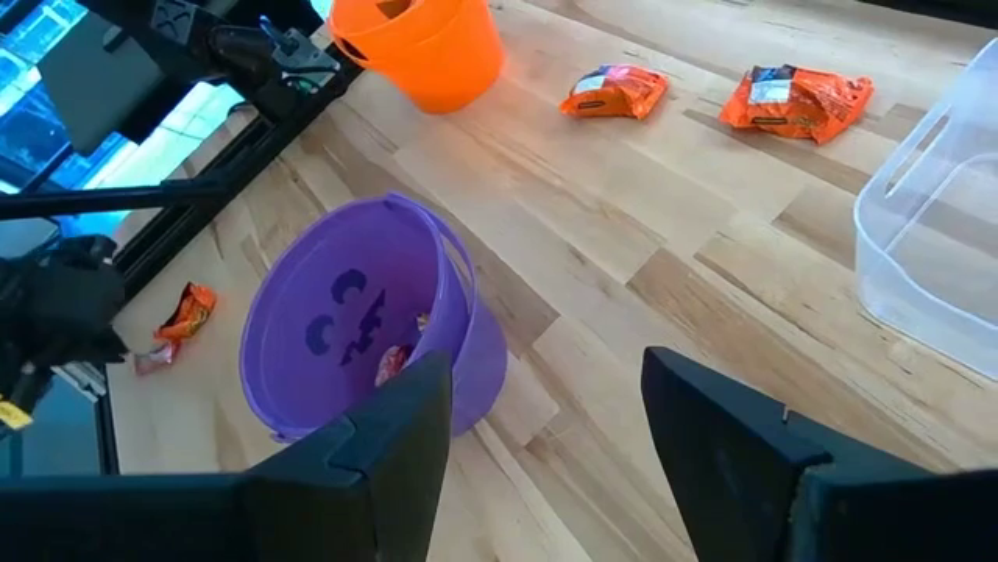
The side-to-side move that centers the gripper on the purple bucket @ (368, 336) is 12.0 centimeters left.
